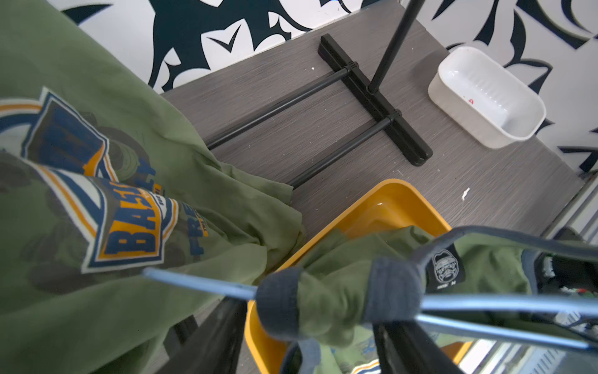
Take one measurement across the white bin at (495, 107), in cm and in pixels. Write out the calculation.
Real span ≈ 18.1 cm
Edges: (463, 127), (508, 72)
Apparent span = √((508 - 463)² + (127 - 72)²) = 71 px
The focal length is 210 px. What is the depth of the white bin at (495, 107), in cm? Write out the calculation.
Distance from the camera = focal length · real span / apparent span = 210 · 18.1 / 71 = 53.5 cm
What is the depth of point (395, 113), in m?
0.468
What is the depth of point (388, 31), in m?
0.622
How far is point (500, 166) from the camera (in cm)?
49.9
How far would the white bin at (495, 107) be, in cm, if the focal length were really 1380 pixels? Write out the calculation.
Distance from the camera = focal length · real span / apparent span = 1380 · 18.1 / 71 = 351.8 cm
